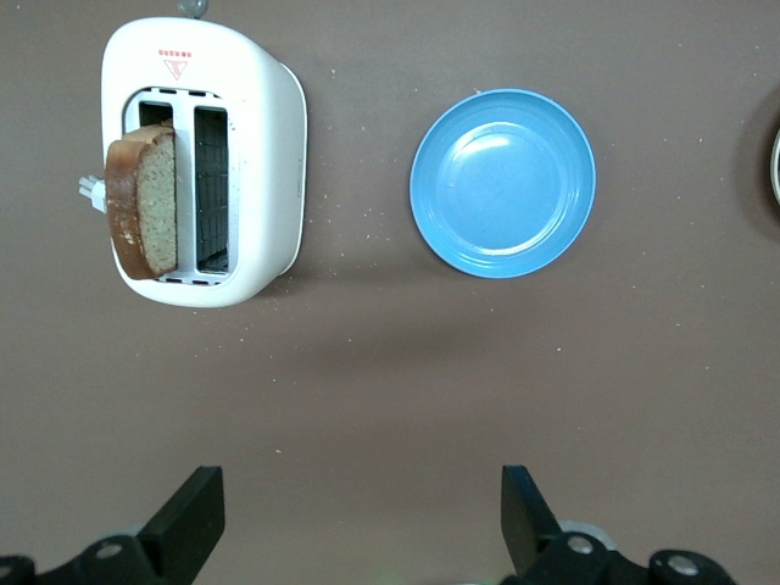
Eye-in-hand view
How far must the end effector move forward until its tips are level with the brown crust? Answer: 15.6 cm.
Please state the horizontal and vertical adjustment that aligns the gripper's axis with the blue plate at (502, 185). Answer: 12.9 cm right, 15.4 cm up.
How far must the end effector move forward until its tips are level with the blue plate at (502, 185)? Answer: 37.1 cm.
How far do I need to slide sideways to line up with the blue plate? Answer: 12.9 cm right.
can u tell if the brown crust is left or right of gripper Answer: Left.
